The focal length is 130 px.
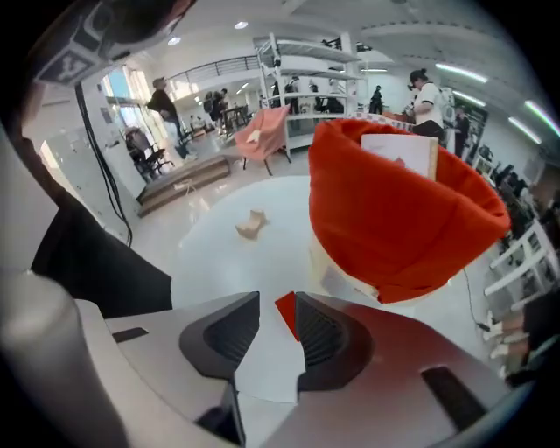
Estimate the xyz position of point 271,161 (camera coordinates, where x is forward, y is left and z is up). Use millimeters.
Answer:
(2020, 89, 1075)

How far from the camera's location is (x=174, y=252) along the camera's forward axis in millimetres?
1141

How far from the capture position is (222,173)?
5.991 feet

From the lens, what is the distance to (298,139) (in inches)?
87.54

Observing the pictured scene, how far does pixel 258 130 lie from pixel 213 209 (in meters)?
1.875

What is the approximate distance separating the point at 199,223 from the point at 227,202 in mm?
91

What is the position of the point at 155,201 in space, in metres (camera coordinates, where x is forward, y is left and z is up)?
(1.660, 1.958, 0.414)

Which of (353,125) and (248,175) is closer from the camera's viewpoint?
(353,125)

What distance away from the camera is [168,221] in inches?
56.87

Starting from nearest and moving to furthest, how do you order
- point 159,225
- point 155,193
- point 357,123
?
1. point 357,123
2. point 159,225
3. point 155,193

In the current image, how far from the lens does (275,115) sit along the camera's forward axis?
1.508m

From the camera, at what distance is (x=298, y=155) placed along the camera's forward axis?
207.6 centimetres

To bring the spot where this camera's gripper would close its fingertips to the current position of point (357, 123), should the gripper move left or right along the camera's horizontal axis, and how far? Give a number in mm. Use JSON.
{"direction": "right", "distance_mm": 95}

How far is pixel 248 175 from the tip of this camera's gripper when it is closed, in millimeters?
1931

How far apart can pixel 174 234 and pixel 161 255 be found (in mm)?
289

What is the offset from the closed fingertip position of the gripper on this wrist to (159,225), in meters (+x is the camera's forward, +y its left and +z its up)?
(1.327, 1.572, 0.081)

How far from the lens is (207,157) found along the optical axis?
6.934 ft

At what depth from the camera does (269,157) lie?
2114 mm

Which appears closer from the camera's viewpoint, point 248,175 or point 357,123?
point 357,123

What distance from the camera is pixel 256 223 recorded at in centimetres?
27.6

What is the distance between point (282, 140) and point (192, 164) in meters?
1.651

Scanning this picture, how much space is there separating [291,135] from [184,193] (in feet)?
7.568

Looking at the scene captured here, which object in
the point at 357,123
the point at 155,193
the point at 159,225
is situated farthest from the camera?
the point at 155,193

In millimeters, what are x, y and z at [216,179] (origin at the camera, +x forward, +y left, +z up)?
(1853, 925, 727)

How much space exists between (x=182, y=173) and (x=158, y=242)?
1.274 metres

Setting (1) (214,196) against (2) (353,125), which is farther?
(1) (214,196)
